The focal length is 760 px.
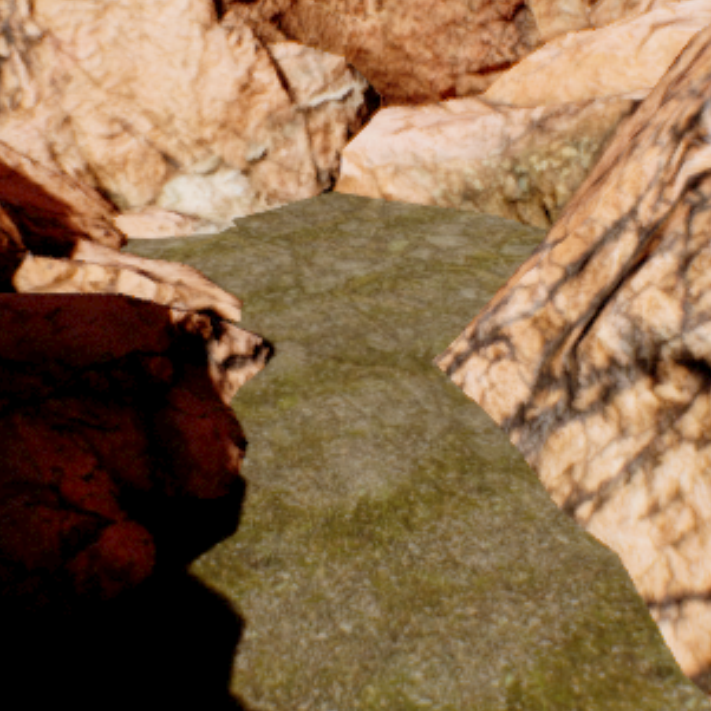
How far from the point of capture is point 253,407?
38.0 feet

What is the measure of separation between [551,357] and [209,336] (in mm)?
5346

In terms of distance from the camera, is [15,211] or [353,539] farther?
[15,211]

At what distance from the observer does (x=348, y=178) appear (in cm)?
2090

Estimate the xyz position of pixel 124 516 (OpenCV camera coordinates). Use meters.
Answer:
(-2.75, 1.86, 9.17)

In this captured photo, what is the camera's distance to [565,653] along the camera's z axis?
26.4ft

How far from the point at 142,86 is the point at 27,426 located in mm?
12620

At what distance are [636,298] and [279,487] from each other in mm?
5085

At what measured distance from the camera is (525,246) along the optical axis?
17475 mm

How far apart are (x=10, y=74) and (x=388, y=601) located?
56.2 ft

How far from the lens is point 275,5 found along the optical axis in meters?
20.6

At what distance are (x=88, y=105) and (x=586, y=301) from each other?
46.6 feet

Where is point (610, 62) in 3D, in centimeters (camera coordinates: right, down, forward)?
(706, -816, 2029)

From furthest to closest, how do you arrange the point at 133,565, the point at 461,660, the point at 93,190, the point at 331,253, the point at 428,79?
the point at 428,79, the point at 93,190, the point at 331,253, the point at 133,565, the point at 461,660

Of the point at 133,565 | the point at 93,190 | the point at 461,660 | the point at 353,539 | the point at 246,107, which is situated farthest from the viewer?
the point at 246,107

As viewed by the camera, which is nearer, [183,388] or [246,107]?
[183,388]

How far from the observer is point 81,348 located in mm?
10795

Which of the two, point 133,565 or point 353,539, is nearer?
point 133,565

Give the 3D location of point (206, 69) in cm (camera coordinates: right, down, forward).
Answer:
(-396, -762, 1951)

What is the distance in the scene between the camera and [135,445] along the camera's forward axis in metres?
10.2

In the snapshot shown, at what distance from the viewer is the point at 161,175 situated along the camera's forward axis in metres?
19.0

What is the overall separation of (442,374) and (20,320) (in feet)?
21.6

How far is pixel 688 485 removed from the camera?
8.35m
